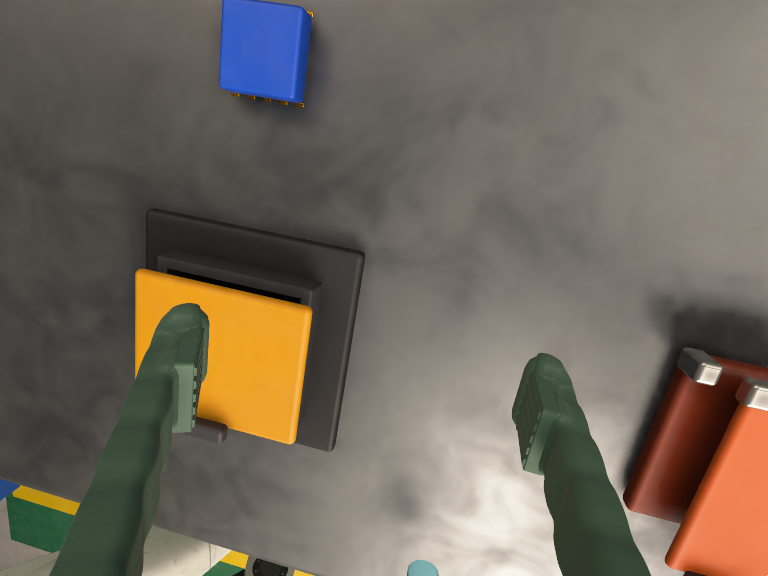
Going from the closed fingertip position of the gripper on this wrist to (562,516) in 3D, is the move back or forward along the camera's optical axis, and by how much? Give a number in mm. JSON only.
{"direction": "back", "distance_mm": 62}

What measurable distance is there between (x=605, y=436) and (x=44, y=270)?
445 mm

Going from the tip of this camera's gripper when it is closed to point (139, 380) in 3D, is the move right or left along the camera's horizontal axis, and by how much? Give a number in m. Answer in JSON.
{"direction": "left", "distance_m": 0.062}

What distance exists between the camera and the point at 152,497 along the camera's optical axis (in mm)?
96

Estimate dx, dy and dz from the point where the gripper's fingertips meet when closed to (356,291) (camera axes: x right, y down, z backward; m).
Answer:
(-0.012, -0.029, -0.114)

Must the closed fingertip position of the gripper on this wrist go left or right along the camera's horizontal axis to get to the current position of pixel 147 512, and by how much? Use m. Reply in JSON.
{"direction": "left", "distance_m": 0.046}

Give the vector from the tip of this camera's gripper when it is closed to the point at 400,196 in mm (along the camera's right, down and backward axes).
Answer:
(17, -90, -102)

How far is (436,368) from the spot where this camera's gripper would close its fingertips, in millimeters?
140

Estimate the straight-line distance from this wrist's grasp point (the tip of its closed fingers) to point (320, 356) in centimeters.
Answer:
13.7

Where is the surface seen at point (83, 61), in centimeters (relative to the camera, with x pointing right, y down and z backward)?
(-20.4, -15.4, -28.9)

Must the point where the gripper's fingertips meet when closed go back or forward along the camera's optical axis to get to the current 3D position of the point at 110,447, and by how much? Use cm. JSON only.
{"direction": "back", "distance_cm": 8.1}

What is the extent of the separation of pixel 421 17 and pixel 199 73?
147 mm

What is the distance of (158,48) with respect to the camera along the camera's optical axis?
278mm

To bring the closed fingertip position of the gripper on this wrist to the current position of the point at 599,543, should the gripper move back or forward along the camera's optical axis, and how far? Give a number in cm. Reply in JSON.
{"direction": "back", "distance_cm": 8.2}

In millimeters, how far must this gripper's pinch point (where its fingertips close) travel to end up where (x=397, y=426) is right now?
167

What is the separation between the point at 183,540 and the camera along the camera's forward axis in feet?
2.048

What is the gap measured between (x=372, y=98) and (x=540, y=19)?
0.338ft

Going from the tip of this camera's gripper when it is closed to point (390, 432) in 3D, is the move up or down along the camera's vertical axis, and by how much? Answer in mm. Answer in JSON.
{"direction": "down", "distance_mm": 80}

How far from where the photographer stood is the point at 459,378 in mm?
303

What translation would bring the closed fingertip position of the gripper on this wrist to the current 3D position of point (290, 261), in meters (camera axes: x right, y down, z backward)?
(-0.057, -0.049, -0.115)
